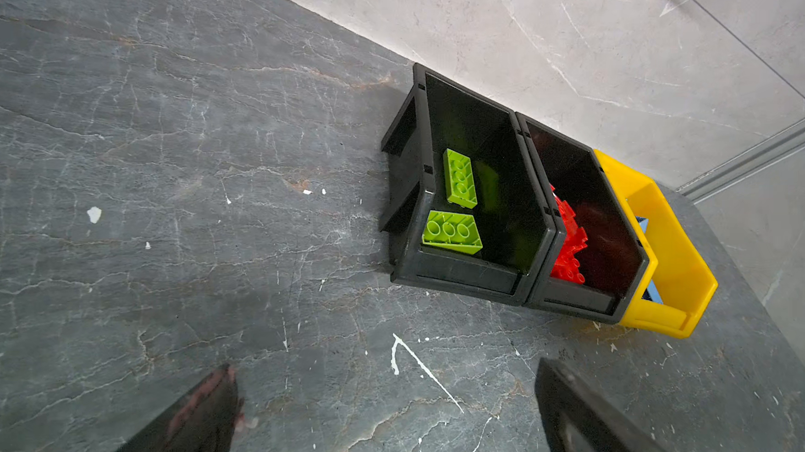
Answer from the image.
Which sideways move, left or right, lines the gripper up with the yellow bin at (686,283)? right
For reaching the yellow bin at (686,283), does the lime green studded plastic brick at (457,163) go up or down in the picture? down
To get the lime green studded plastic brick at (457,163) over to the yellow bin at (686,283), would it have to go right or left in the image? right
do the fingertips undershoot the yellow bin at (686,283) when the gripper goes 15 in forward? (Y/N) N
